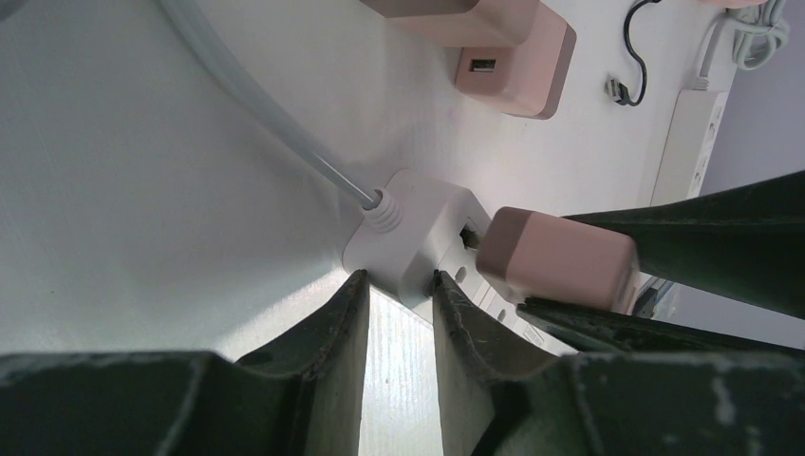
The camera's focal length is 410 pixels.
[request] Viewing this photo the right way up, on which side of the white power strip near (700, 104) does the pink adapter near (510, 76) appear: left or right?
[reply] Left.
[request] To bring the camera into contact with one of the pink adapter or the white power strip, which needs less travel?
[reply] The pink adapter.
[request] False or true: from the camera, it is false that the white power strip is right of the pink adapter?
[reply] False.
[request] If a ripple spread out evenly in all directions from the camera, which object would it pass second, the pink adapter or the white power strip?
[reply] The white power strip.
